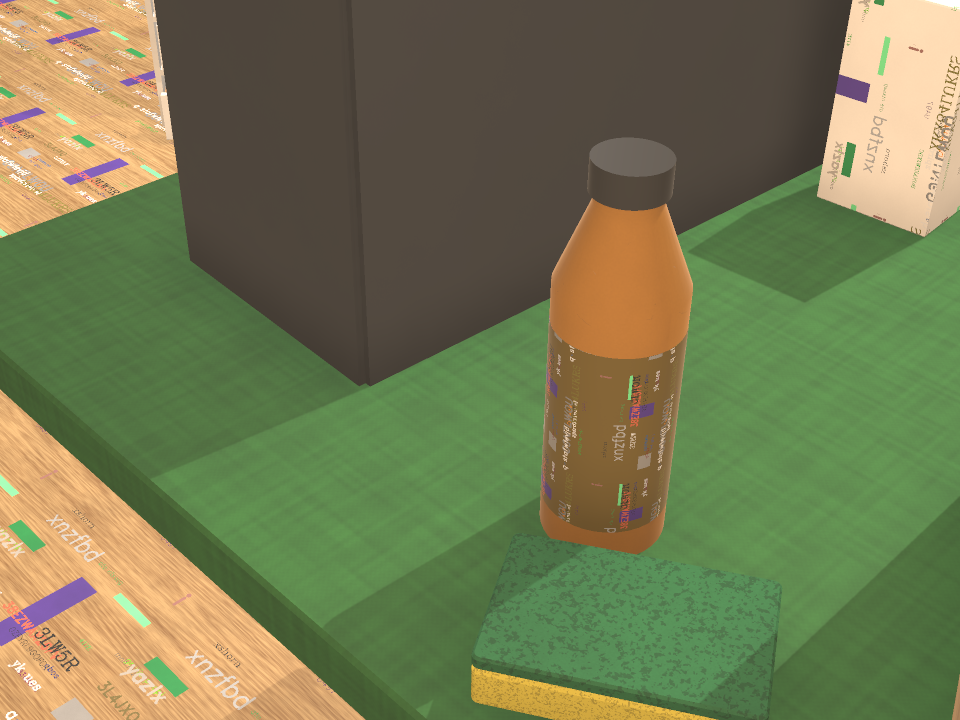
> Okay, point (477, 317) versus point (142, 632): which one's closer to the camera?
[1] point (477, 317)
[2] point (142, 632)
1
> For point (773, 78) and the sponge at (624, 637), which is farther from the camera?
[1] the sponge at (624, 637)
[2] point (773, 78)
2
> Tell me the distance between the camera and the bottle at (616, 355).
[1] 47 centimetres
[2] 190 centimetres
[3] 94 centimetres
1
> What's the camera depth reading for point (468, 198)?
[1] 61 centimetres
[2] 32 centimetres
1
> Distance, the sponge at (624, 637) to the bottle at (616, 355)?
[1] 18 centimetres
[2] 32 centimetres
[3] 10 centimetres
3
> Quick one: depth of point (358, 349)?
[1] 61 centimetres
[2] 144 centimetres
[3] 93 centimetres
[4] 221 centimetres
1
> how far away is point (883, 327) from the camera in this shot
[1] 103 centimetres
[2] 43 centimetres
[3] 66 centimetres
3
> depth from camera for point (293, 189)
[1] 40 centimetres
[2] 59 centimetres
2
